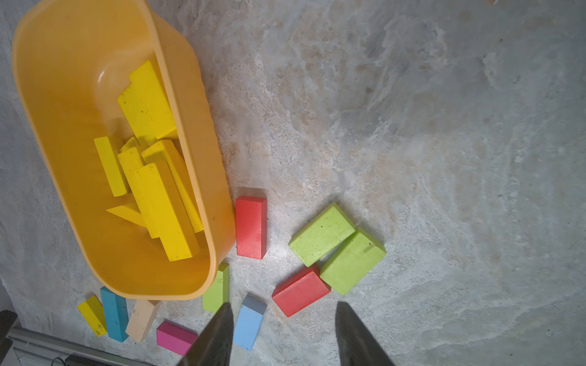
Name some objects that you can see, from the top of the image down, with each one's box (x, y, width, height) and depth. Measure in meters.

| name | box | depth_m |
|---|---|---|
| yellow plastic bin | [12, 0, 223, 300] | 0.202 |
| yellow block | [130, 60, 48, 79] | 0.188 |
| yellow block | [118, 84, 39, 62] | 0.213 |
| yellow block | [94, 136, 36, 60] | 0.216 |
| yellow block | [119, 136, 29, 16] | 0.224 |
| yellow block | [142, 140, 61, 93] | 0.198 |
| yellow block | [118, 147, 41, 91] | 0.208 |
| yellow block | [133, 162, 66, 99] | 0.199 |
| red block | [236, 196, 31, 63] | 0.209 |
| yellow block | [106, 201, 40, 27] | 0.229 |
| green block | [289, 202, 66, 65] | 0.190 |
| green block | [320, 227, 66, 69] | 0.188 |
| green block | [202, 263, 27, 50] | 0.248 |
| red block | [272, 264, 59, 53] | 0.213 |
| light blue block | [100, 287, 28, 55] | 0.308 |
| yellow block | [78, 296, 29, 41] | 0.326 |
| light blue block | [233, 296, 34, 55] | 0.242 |
| pink block | [157, 321, 41, 35] | 0.287 |

